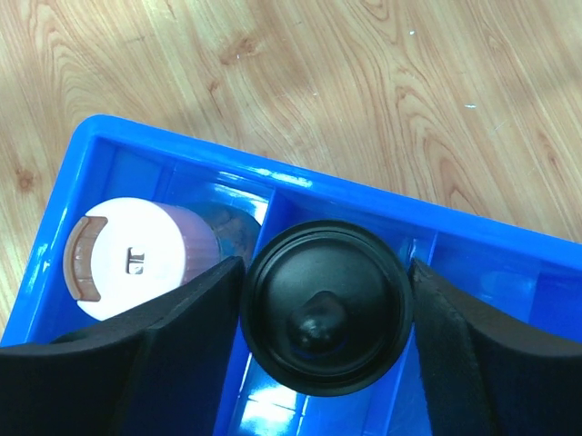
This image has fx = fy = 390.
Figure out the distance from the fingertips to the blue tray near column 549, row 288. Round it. It's 15 cm.
